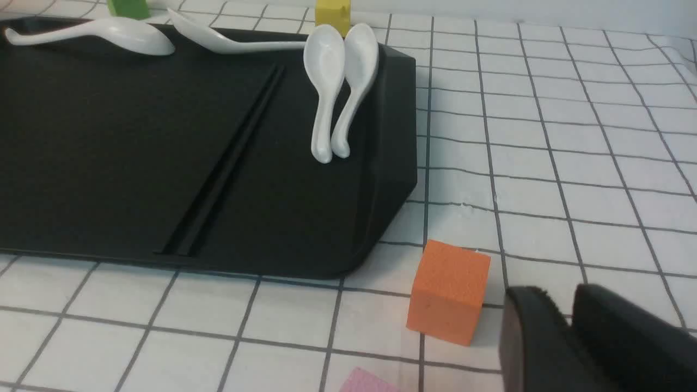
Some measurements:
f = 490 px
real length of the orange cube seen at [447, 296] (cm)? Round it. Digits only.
5
